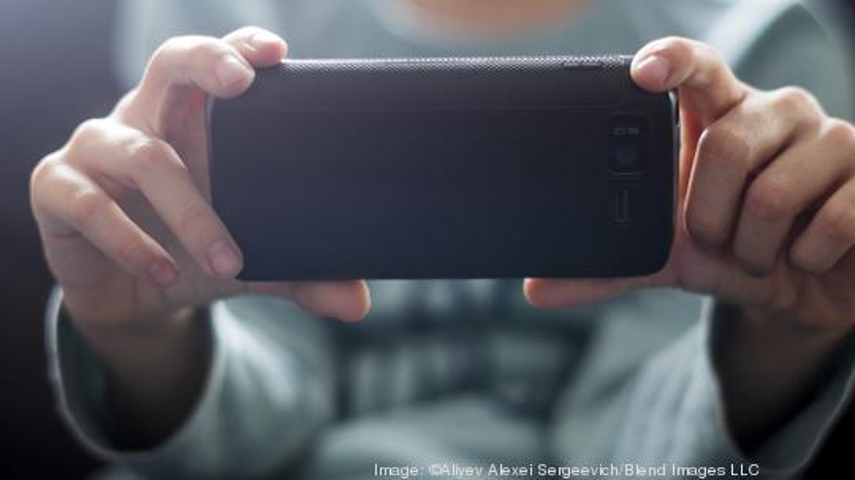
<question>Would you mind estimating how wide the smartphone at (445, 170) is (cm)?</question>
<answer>6.3 centimeters</answer>
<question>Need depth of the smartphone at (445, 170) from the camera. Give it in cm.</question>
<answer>39.1 centimeters</answer>
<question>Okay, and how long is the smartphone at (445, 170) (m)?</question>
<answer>0.134 meters</answer>
